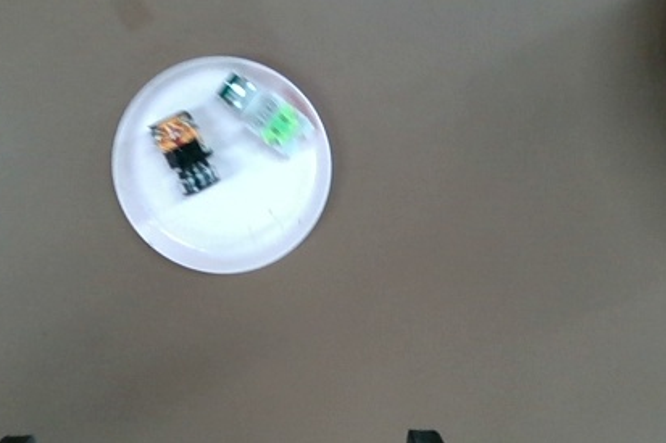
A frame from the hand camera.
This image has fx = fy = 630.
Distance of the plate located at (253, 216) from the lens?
roughly 55.5 cm
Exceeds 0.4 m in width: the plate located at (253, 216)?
no
